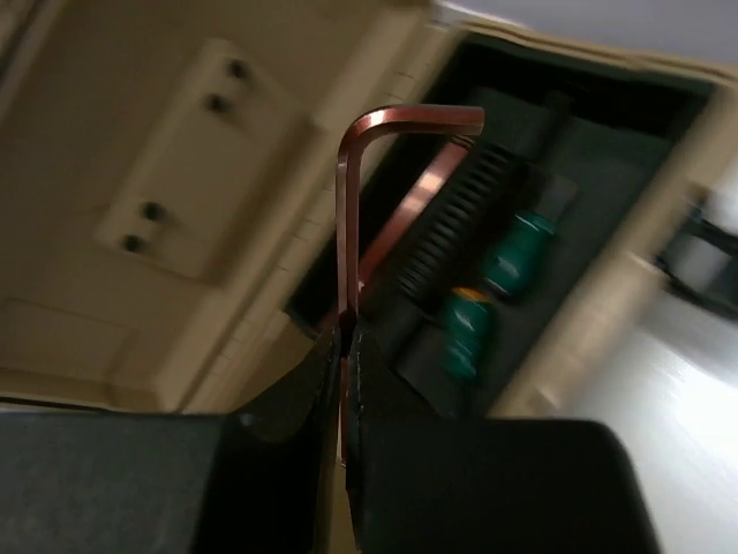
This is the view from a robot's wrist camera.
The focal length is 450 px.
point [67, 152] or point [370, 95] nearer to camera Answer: point [67, 152]
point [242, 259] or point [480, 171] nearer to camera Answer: point [480, 171]
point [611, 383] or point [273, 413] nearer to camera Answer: point [273, 413]
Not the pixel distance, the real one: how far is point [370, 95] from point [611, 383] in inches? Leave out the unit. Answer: 11.3
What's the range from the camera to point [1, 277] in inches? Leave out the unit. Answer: 11.8
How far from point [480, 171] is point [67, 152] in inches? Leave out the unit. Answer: 10.7
